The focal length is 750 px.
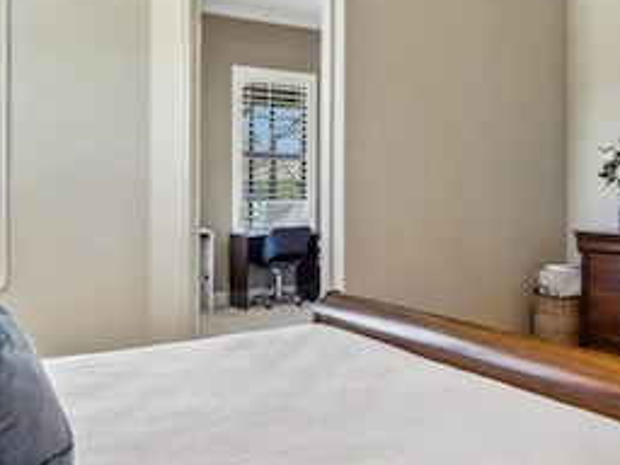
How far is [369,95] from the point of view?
4.20 m

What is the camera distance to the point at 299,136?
25.4ft

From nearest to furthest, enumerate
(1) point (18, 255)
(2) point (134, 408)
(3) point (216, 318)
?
1. (2) point (134, 408)
2. (1) point (18, 255)
3. (3) point (216, 318)

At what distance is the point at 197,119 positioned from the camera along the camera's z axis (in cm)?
438

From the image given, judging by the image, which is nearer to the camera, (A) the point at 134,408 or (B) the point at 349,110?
(A) the point at 134,408

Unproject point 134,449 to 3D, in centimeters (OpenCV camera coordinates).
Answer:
(-33, 42, 160)

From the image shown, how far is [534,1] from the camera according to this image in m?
4.76

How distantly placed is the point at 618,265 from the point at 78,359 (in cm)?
288

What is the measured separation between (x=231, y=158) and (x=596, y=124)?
3722 mm

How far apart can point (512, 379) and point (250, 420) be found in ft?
2.12

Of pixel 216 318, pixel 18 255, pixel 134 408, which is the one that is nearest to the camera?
pixel 134 408

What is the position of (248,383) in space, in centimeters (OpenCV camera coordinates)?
(-14, 39, 204)

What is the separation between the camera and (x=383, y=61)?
13.9 ft

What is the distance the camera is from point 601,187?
4.70 m

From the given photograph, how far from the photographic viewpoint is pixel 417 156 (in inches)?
172

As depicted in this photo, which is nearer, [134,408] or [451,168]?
[134,408]

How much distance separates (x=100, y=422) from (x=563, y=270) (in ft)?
11.4

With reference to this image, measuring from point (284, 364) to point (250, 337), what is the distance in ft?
1.07

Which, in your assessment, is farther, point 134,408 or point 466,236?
point 466,236

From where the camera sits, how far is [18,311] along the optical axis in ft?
13.5

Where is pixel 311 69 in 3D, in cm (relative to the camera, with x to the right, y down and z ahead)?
(5, -167, 773)

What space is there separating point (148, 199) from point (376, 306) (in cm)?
214

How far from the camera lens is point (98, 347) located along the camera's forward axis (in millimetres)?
4334
